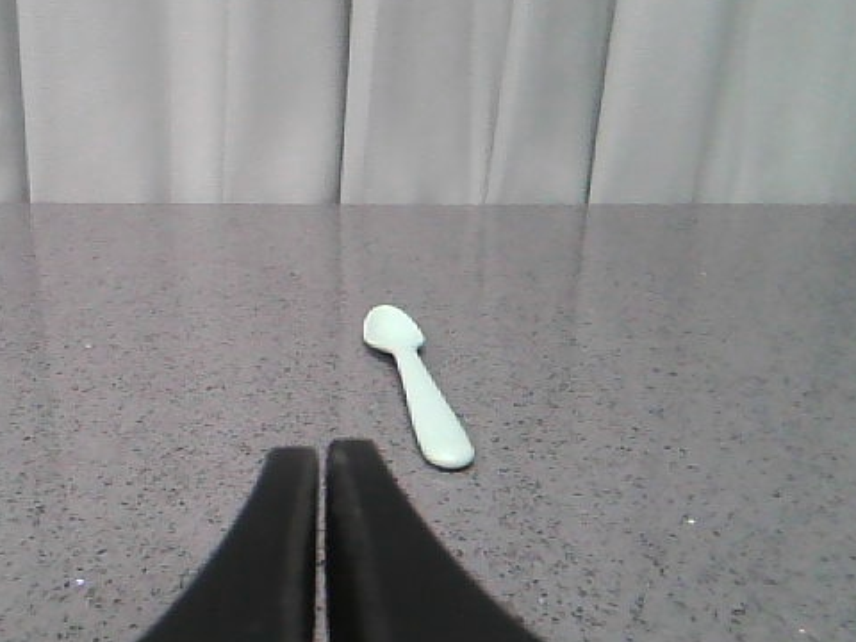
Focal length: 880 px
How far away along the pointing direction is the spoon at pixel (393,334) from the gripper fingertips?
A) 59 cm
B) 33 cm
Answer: B)
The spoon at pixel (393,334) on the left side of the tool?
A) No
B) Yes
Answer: A)
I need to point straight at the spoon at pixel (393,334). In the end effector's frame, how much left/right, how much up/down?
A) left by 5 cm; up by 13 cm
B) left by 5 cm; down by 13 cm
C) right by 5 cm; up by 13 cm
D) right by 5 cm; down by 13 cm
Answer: D)
